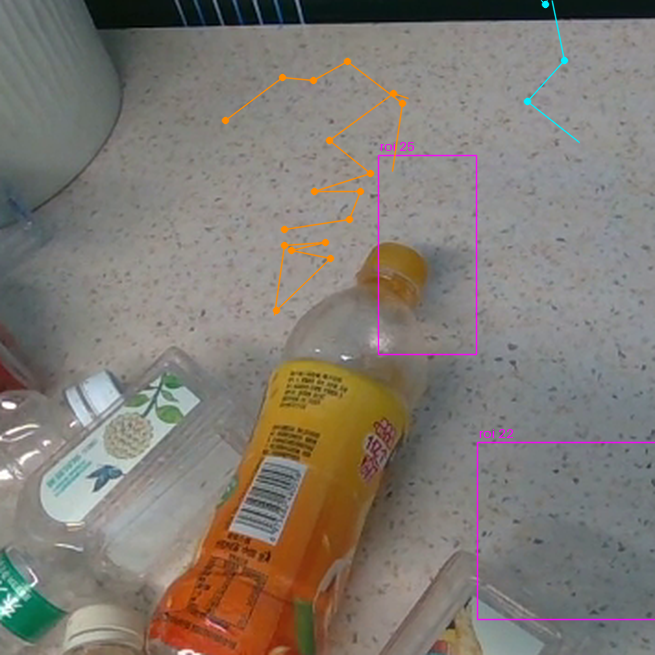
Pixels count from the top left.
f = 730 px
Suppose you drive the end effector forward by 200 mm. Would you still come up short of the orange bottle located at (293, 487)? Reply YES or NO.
NO
